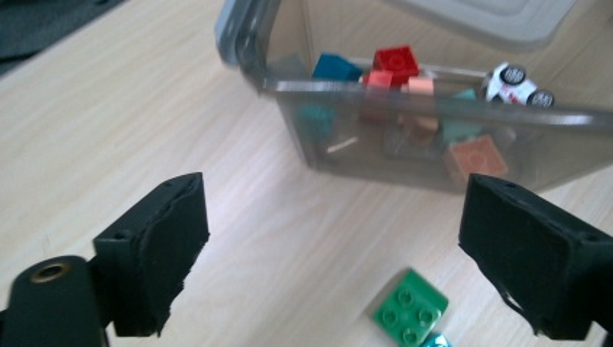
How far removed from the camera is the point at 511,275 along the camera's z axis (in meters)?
0.077

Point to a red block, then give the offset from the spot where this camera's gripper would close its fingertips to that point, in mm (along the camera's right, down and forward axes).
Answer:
(396, 61), offset (73, -110, 171)

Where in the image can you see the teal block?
(434, 341)

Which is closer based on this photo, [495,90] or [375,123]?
[375,123]

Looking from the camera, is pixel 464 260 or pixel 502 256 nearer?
pixel 502 256

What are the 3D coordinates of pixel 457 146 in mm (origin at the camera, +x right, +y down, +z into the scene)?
(89, -16, 184)

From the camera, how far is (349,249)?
0.791 feet

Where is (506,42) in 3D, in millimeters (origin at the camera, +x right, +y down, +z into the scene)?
(196, -129, 305)

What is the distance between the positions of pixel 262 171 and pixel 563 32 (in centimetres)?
33.1

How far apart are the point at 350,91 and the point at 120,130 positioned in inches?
10.14

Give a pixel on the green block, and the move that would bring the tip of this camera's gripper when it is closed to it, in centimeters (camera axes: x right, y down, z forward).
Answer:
(411, 317), offset (5.8, 8.5, 8.7)

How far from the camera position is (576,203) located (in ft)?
0.794

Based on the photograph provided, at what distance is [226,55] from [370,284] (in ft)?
0.600

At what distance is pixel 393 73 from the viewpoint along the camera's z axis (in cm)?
27.4

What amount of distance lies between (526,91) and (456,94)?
6.3cm

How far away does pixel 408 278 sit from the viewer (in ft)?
0.700

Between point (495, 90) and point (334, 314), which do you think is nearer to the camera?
point (334, 314)

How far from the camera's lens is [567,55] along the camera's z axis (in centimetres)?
30.1

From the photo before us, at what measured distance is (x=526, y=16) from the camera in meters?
0.316

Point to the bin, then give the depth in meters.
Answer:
[434,145], 0.187 meters

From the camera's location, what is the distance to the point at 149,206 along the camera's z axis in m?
0.075
